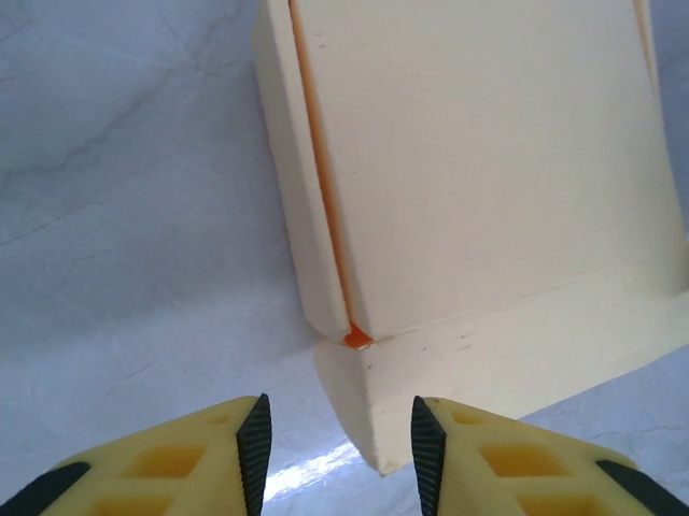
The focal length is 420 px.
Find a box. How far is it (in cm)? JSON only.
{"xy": [489, 242], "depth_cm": 13.2}
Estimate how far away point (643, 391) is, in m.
0.228
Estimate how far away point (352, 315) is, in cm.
12.1
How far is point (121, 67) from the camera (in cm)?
14.1
